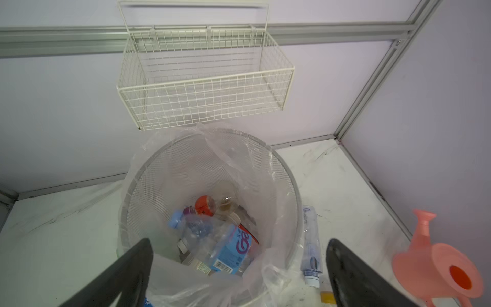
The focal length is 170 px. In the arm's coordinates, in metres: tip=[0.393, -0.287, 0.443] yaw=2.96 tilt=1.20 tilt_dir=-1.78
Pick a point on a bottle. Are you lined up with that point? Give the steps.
Bottle: pixel (311, 266)
Going straight down, the gripper lands at: (229, 286)
Gap right in the image ≈ 0.204 m
Gap up in the image ≈ 0.060 m
Image right, in the arm's axes = (cos(yaw), sin(yaw)) = (cos(2.96), sin(2.96)) = (-0.984, 0.181)
Image up, in the arm's axes = (-sin(yaw), cos(yaw)) = (-0.181, -0.984)
Move = gap right × image right + gap up × image up = 0.204 × (-0.984, 0.181) + 0.060 × (-0.181, -0.984) = (-0.212, -0.022) m
New position = tip + move = (0.393, -0.287) + (-0.212, -0.022) = (0.181, -0.309) m
Length of the move = √((-0.212)² + (-0.022)²) = 0.213 m
Lined up (within 0.02 m)? 0.213 ≥ 0.02, so no
